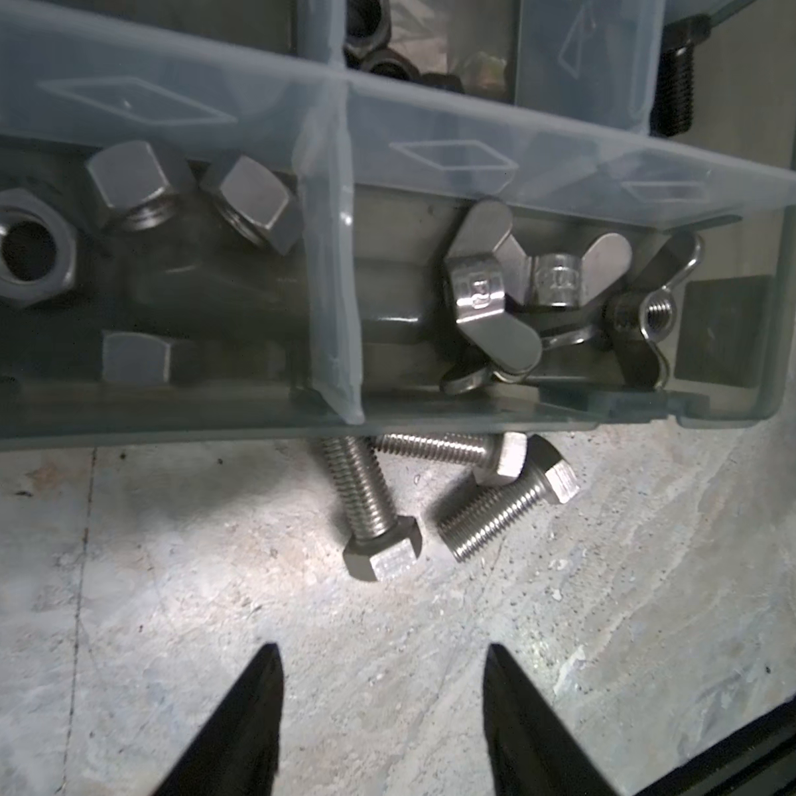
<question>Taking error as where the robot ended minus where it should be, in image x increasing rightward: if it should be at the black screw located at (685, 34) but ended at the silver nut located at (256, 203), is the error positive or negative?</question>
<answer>negative</answer>
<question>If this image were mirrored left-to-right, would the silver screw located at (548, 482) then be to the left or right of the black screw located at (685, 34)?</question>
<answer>right</answer>
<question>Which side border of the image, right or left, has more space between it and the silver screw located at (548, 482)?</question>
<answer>left</answer>
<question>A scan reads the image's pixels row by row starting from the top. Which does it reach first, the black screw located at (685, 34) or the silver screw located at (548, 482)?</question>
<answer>the black screw</answer>
